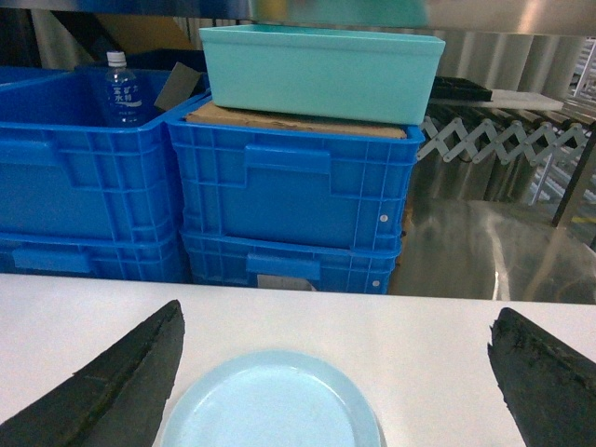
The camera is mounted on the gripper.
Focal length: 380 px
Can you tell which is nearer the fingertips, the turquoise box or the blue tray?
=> The blue tray is closer.
